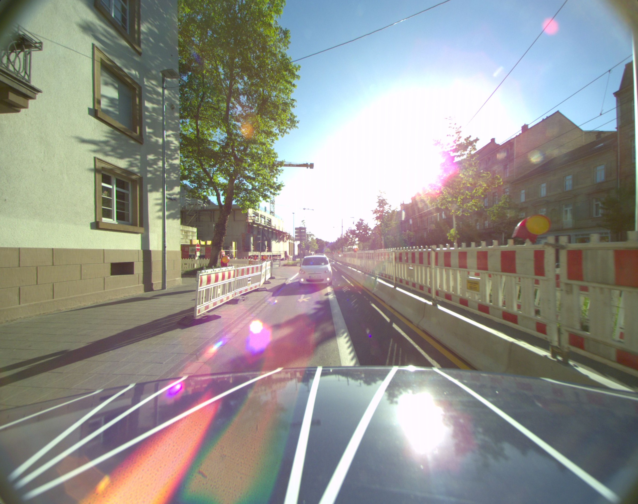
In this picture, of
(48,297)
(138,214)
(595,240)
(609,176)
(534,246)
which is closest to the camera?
(48,297)

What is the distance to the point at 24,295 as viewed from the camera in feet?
16.0

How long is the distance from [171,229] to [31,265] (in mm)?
4766

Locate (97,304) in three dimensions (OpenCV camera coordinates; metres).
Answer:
(-6.38, 1.42, 6.41)

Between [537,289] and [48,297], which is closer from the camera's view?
[537,289]

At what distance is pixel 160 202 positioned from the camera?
887cm

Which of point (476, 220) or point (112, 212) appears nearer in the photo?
point (112, 212)

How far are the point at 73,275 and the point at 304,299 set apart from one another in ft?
21.2

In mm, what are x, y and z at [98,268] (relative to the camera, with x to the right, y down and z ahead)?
(-6409, 401, 6480)

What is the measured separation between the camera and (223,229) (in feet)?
50.9

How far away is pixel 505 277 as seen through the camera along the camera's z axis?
8.52ft

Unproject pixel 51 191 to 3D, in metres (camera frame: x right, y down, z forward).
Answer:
(-6.44, -1.51, 5.37)

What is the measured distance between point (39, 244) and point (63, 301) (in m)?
1.47

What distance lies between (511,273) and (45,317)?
905 cm

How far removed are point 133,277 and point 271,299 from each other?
4.68 meters

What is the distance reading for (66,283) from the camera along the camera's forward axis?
5.66 m

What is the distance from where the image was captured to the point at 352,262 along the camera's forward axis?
14.5 metres

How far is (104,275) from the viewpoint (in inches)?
262

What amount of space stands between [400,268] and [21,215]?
869 cm

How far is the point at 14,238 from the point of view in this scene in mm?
4747

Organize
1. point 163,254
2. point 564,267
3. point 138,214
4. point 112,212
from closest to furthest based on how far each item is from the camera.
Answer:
point 112,212
point 138,214
point 163,254
point 564,267

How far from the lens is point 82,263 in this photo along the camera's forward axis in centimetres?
604

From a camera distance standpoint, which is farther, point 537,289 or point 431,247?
point 431,247
